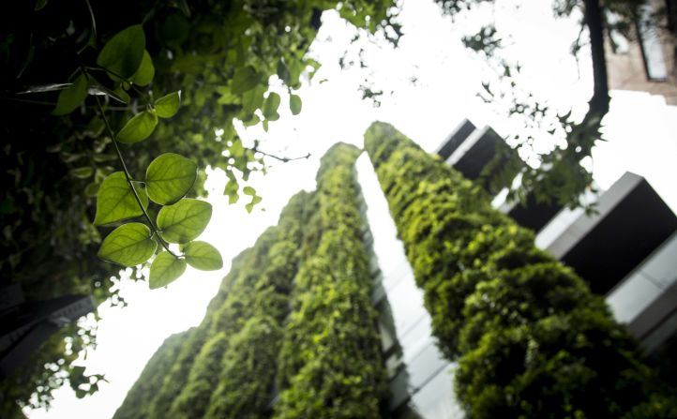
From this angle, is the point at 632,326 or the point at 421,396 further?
the point at 421,396

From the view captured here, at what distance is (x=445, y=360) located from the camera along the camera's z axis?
5.46 metres

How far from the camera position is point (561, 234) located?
6336mm

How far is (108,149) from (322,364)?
476cm

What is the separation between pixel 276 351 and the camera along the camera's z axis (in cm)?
874

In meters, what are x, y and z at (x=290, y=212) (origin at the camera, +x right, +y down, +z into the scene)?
(-1.90, 0.11, 14.76)

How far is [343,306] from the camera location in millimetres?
7215

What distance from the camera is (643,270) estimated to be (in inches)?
209

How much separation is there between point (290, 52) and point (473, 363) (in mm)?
3796

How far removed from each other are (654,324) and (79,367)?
211 inches

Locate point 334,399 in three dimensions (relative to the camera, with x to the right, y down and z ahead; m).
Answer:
(-0.06, 2.86, 5.64)

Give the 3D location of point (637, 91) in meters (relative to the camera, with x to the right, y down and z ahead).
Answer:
(2.18, -0.86, 2.74)

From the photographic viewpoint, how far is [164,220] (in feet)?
2.21

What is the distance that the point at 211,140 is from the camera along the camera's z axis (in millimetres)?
3492

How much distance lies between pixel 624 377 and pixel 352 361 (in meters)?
3.84

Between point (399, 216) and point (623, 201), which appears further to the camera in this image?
point (399, 216)

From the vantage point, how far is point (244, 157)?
118 inches

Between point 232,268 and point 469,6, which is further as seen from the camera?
point 232,268

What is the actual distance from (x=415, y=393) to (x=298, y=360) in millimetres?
2459

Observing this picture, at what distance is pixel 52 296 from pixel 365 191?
8.88 meters

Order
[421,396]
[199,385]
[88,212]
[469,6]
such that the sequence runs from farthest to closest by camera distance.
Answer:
1. [199,385]
2. [421,396]
3. [88,212]
4. [469,6]

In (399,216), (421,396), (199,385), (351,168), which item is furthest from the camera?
(351,168)

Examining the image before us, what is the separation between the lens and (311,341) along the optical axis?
7211 mm
